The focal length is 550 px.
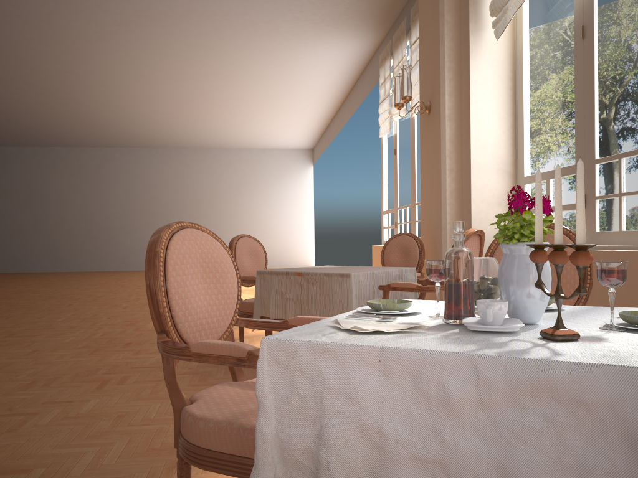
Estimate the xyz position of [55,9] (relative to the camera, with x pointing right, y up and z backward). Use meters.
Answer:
(-3.51, 3.14, -7.35)

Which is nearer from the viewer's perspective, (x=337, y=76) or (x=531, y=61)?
(x=531, y=61)

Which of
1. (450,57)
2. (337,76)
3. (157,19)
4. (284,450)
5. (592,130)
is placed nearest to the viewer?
(284,450)

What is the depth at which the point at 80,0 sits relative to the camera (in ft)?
23.2

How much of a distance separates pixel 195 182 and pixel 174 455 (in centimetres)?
1653

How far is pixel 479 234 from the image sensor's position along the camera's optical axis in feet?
10.5

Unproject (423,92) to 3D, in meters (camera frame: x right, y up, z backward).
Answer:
(0.88, 1.30, -4.68)

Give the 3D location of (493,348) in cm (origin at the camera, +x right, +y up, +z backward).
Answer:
(30, -17, -94)

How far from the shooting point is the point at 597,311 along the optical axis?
1392 mm

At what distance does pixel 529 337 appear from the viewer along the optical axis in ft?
3.39

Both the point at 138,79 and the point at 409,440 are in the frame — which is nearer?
the point at 409,440

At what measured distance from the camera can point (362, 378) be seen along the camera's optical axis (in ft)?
3.21

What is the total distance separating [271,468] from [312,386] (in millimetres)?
186

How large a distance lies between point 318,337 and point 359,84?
33.0ft

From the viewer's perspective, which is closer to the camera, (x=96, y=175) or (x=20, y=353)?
(x=20, y=353)

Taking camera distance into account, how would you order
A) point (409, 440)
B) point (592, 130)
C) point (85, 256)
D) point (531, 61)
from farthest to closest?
point (85, 256), point (531, 61), point (592, 130), point (409, 440)

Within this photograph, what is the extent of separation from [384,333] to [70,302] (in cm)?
824

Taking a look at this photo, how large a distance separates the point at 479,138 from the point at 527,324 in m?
3.13

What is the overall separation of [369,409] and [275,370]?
8.0 inches

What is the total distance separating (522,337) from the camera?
3.39 feet

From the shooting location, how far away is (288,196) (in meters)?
18.5

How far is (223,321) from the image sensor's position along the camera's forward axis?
172 centimetres

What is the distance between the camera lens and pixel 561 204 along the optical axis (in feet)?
3.30
